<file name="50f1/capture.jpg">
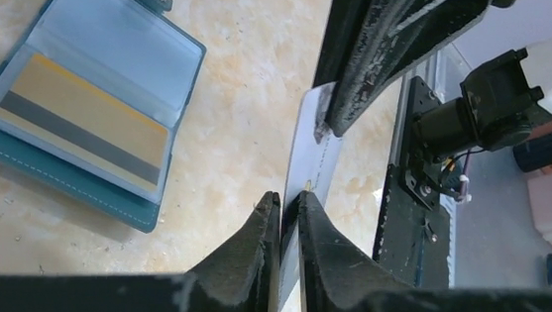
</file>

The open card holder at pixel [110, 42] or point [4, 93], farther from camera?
The open card holder at pixel [110, 42] is more distant.
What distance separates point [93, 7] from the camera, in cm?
Its depth is about 26.4 cm.
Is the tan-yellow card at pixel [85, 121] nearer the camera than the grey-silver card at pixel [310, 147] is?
no
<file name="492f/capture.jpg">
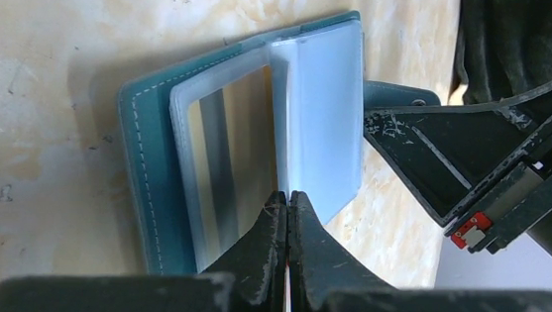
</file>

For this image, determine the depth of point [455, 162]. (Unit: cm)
The depth is 21.7 cm.
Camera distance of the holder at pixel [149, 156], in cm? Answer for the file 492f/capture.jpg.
12.5 cm from the camera.
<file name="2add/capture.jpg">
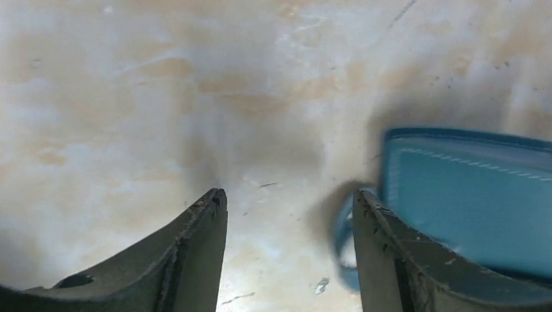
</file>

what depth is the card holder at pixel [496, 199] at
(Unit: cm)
That's 14.3 cm.
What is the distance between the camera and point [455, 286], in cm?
It's about 7.2 cm away.
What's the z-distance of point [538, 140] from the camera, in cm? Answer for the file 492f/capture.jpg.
Point [538, 140] sits about 18.8 cm away.
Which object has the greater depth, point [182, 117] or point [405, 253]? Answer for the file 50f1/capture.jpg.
The farther one is point [405, 253].
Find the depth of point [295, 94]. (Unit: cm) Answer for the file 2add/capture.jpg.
14.8 cm from the camera.
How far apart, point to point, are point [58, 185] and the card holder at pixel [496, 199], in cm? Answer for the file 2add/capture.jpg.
14.3 cm
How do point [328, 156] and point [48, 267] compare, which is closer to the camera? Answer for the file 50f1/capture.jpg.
Point [328, 156] is nearer.
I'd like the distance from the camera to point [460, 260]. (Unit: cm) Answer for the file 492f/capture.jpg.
It's 65.3 cm away.
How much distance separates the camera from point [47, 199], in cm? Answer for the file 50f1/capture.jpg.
Looks like 22.2 cm.
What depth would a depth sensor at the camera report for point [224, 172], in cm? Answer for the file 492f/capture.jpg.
About 15.7 cm from the camera.
